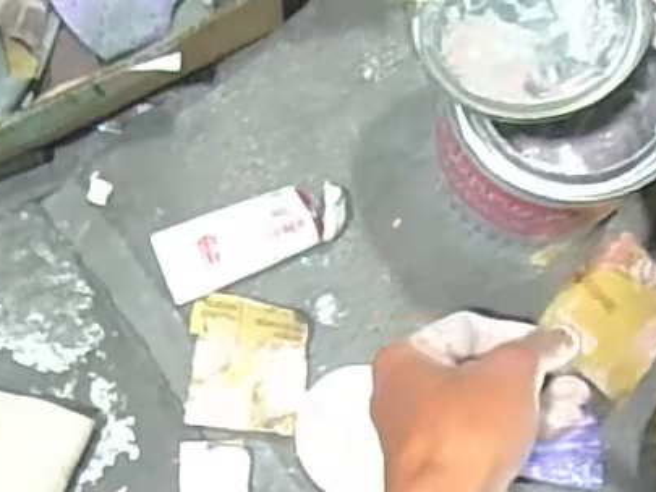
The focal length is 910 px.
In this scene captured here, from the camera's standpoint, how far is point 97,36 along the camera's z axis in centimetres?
48.0

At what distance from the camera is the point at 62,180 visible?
50.1cm

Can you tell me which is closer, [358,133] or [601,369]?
[601,369]

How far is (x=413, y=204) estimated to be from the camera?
1.624ft

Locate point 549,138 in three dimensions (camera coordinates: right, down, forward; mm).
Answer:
(113, -55, 463)

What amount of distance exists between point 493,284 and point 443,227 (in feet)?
0.133

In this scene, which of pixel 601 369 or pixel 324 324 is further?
pixel 324 324

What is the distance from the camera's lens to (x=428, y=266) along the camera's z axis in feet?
1.610

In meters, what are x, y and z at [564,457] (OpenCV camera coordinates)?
(0.121, 0.108, 0.463)

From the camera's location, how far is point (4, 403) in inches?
17.74

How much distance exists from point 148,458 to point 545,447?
0.663 feet

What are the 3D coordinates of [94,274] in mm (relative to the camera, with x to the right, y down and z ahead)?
(-124, 15, 490)

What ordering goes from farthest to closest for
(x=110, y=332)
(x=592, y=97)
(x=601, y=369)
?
(x=110, y=332) → (x=601, y=369) → (x=592, y=97)

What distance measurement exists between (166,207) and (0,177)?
8.8cm

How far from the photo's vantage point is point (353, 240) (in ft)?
1.617

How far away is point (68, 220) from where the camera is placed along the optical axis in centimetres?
49.7

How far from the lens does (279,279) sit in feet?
1.601

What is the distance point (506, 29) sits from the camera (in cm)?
36.9

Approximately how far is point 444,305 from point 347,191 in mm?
81

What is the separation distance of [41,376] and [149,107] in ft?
0.510

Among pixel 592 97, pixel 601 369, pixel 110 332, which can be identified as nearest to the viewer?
pixel 592 97

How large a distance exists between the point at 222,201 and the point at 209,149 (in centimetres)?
3.0
